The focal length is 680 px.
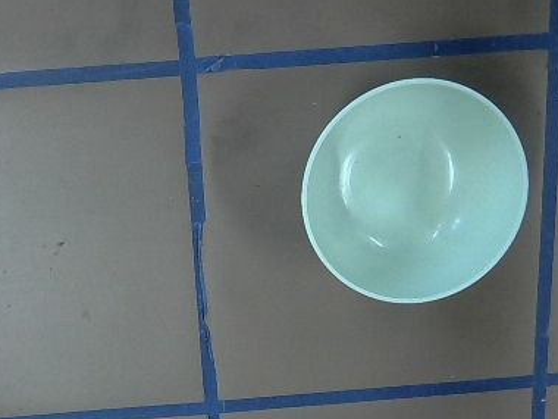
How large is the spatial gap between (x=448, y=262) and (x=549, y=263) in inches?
3.70

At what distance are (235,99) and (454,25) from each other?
14.8 cm

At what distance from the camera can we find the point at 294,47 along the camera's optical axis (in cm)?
44.1

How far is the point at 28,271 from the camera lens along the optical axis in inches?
17.91

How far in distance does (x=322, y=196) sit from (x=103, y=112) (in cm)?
15.1

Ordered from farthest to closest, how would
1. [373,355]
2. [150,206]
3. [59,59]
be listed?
[373,355], [150,206], [59,59]

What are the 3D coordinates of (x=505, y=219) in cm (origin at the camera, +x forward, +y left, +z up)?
(43.1, -13.9, -0.6)

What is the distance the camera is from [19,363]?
0.47 m

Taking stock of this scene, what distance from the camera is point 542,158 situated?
18.74 inches

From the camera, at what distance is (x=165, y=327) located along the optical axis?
475mm

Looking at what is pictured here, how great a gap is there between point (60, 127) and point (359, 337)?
25.2cm

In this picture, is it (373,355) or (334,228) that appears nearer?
(334,228)

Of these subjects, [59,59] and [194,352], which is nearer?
[59,59]

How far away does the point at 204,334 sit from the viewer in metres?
0.48

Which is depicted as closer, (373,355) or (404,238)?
(404,238)

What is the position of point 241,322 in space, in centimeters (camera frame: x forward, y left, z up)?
(48.0, 2.6, -8.0)

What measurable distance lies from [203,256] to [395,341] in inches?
5.98

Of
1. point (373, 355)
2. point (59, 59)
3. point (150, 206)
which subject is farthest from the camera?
point (373, 355)

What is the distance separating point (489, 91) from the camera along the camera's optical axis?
462mm

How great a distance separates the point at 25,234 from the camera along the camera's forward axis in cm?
44.9

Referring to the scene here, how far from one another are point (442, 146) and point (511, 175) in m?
0.05

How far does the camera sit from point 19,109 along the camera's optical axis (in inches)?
16.95

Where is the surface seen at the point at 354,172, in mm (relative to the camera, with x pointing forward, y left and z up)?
(457, -50, 24)
